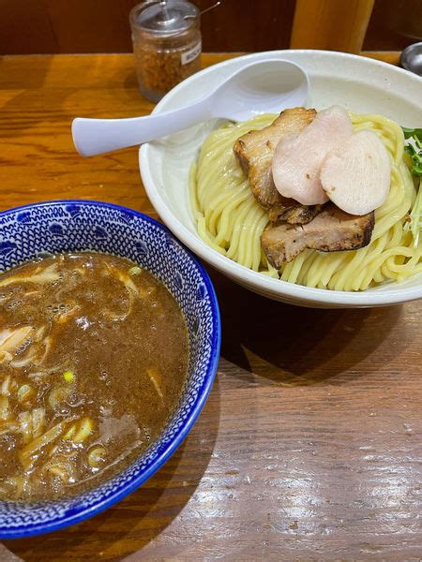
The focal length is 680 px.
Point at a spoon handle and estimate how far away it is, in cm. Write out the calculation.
Location: (134, 128)
Edge pixels: (73, 141), (210, 112)
Span in the image = √((210 − 73)² + (141 − 112)²) = 140 px
Actual span ≈ 8.7 cm
Depth = focal length × actual span ÷ span in the image = 680 × 8.7 ÷ 140 = 42.3 cm
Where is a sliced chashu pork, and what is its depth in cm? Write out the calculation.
Location: (262, 162)
Edge pixels: (270, 125), (277, 218)
Span in the image = √((277 − 270)² + (218 − 125)²) = 93 px
Actual span ≈ 5.7 cm
Depth = focal length × actual span ÷ span in the image = 680 × 5.7 ÷ 93 = 41.7 cm
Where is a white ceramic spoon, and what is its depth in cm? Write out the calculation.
Location: (220, 102)
Edge pixels: (76, 145), (307, 76)
Span in the image = √((307 − 76)² + (145 − 76)²) = 241 px
Actual span ≈ 16.6 cm
Depth = focal length × actual span ÷ span in the image = 680 × 16.6 ÷ 241 = 46.8 cm
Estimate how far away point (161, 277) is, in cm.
39.0
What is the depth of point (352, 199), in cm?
38.5
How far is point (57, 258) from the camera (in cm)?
40.3
